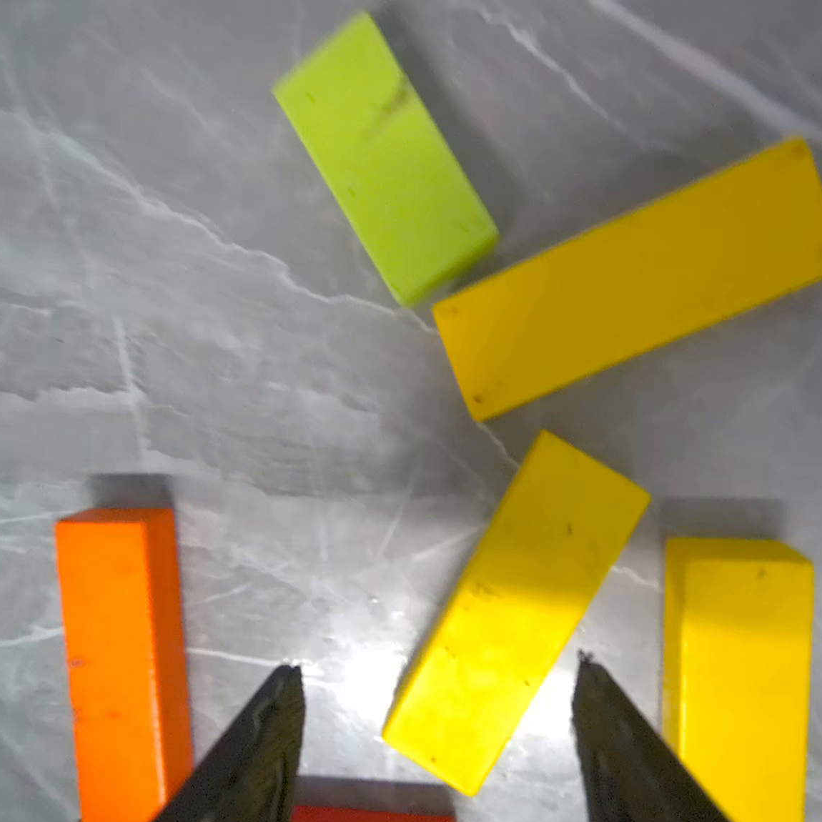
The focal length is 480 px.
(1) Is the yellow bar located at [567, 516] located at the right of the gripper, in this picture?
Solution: Yes.
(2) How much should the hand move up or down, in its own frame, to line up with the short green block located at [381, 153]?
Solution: Move 8.9 cm up.
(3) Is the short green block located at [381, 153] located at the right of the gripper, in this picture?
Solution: No.
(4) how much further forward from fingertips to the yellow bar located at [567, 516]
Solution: Around 3.6 cm forward.
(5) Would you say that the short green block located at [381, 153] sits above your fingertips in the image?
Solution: Yes.
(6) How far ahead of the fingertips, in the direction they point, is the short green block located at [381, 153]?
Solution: Approx. 7.2 cm.
